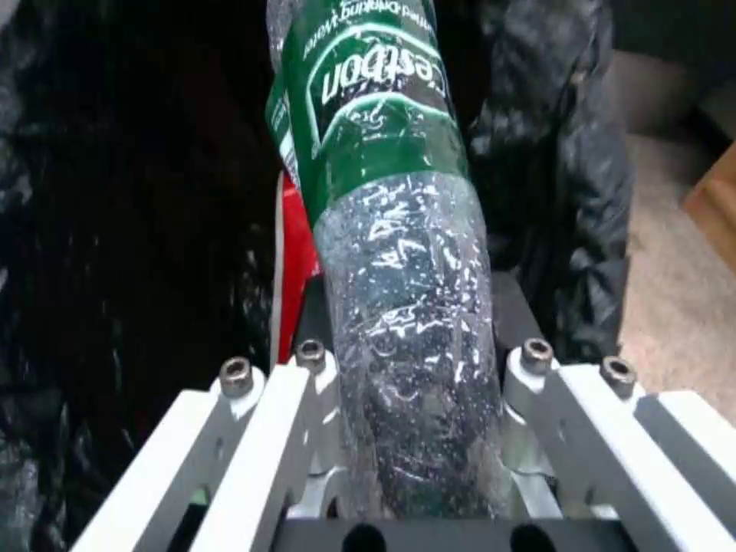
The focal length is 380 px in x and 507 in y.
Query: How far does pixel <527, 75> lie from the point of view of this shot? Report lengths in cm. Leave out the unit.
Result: 14.8
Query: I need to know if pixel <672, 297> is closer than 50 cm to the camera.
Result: No
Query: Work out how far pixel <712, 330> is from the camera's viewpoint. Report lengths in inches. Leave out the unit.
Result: 25.8
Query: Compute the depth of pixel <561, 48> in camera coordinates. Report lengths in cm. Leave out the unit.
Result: 14.3
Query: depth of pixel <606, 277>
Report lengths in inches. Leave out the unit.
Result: 5.5
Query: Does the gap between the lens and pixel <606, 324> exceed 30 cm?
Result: No
